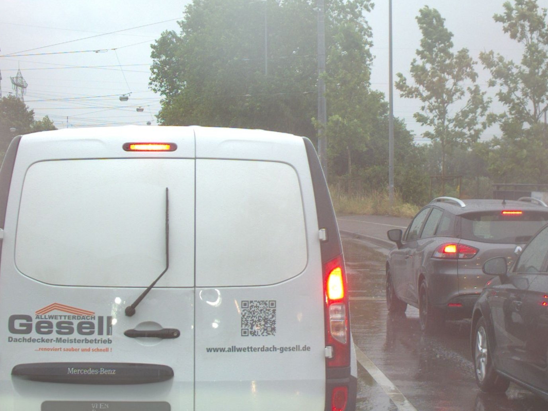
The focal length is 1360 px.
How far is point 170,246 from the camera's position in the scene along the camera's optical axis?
576 centimetres

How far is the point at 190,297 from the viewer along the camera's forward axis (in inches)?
227

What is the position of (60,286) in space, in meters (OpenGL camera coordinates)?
(-0.90, -0.34, -5.75)

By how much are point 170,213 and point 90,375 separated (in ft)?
2.49

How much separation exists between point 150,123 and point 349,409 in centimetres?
147

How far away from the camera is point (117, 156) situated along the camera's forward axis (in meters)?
5.84

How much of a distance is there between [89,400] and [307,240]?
1141 millimetres

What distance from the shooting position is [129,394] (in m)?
5.68

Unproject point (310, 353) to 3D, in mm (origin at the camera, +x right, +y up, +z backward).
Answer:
(155, -627, -5819)

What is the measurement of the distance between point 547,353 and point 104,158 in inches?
112

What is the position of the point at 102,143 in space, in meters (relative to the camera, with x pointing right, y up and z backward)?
(-0.74, 0.26, -5.85)

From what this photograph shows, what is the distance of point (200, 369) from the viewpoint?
18.8 ft

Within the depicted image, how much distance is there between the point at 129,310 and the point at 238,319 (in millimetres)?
464

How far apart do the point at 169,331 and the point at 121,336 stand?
207 millimetres

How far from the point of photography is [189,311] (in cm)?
574

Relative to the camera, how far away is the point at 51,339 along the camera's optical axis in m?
5.81

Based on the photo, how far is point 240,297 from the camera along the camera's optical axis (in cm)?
579

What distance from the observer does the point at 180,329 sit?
5.76m
